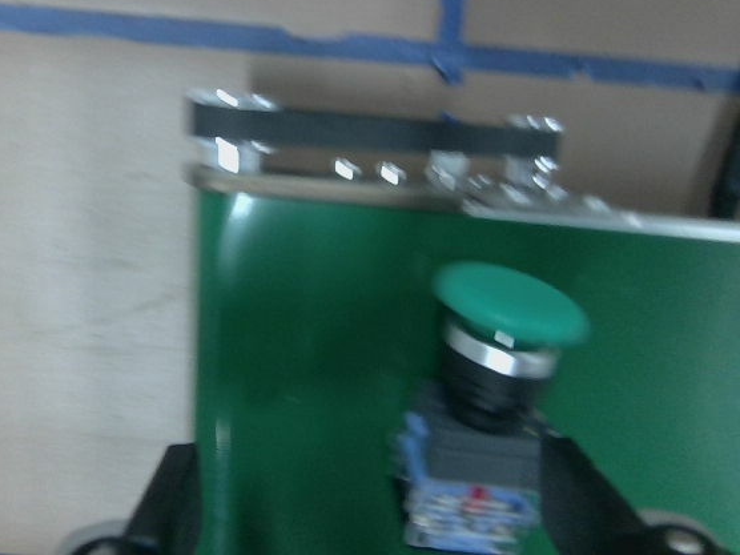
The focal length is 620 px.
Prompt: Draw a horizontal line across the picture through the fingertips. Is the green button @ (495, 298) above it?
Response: Yes.

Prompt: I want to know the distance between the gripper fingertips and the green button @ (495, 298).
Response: Distance is 2.2 in.

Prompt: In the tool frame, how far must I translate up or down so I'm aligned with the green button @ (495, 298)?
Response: Move 1.5 in up.

